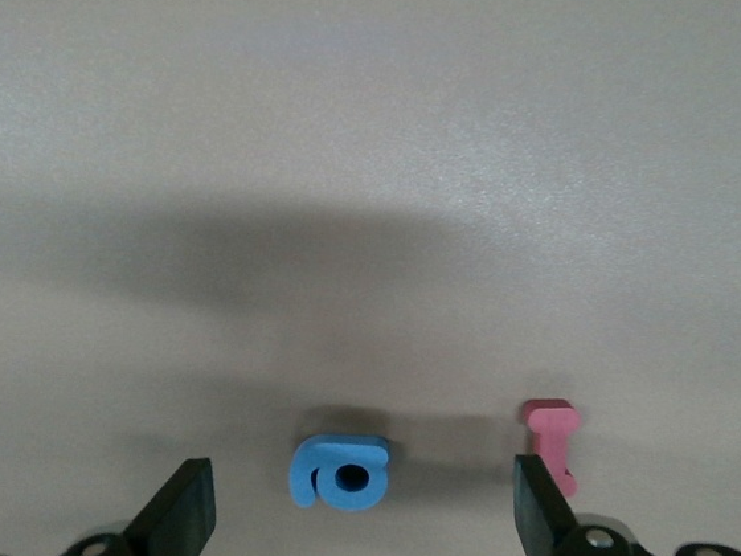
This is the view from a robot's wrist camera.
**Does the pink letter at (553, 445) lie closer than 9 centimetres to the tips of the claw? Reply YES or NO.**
YES

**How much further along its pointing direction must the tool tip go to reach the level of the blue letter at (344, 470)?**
0.8 centimetres ahead.

